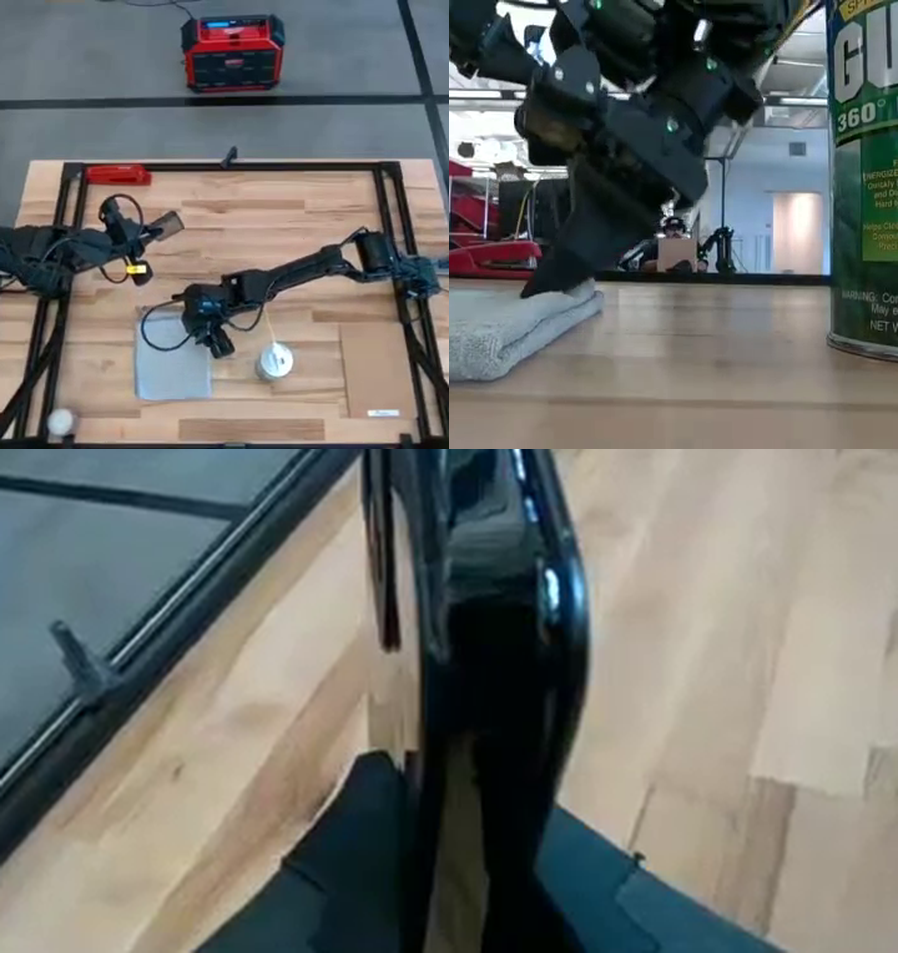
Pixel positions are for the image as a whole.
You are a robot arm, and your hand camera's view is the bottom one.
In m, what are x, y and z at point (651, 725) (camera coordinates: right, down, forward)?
(0.096, 0.011, 0.413)

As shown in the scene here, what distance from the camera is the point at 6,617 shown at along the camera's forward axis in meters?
2.214

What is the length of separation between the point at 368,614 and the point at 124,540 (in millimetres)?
2139

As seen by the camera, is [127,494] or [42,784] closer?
[42,784]

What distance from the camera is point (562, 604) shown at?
6.4cm

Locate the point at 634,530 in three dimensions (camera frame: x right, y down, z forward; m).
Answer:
(0.111, -0.104, 0.516)

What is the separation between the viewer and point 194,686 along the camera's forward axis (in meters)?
0.486

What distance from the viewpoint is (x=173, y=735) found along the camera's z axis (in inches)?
18.21

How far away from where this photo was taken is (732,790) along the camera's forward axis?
383mm

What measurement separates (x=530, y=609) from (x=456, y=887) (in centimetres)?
2.9

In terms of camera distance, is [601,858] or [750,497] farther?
[750,497]

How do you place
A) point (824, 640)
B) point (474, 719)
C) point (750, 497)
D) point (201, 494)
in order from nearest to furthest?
point (474, 719)
point (824, 640)
point (750, 497)
point (201, 494)

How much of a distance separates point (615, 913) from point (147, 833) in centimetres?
39.3

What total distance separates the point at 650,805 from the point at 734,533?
20.1 centimetres

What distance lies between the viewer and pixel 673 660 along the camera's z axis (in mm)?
438

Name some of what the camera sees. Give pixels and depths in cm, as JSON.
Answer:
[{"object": "black phone", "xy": [464, 527], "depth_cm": 6.5}]

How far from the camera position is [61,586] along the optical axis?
7.447 feet

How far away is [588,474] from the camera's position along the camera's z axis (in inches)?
22.28
